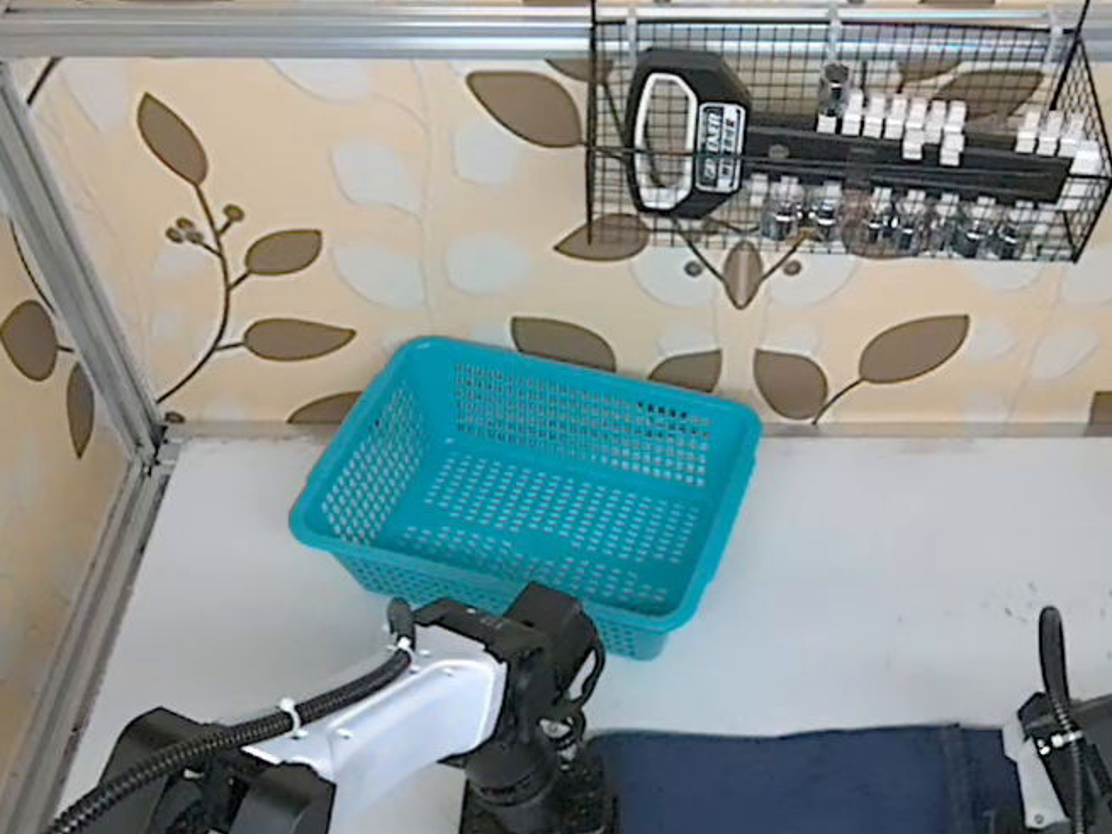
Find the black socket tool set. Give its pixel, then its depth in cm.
(846, 167), 86.0 cm
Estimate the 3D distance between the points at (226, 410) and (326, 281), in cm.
21.1
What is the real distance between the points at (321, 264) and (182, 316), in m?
0.157
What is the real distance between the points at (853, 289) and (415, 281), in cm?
39.7
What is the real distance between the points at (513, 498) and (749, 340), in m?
0.270
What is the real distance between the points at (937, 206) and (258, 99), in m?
0.540
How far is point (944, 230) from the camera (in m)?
0.904
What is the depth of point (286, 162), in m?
1.033
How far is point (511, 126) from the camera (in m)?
1.018
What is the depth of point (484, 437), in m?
1.195
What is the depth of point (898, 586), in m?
1.122
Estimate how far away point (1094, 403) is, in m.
1.248
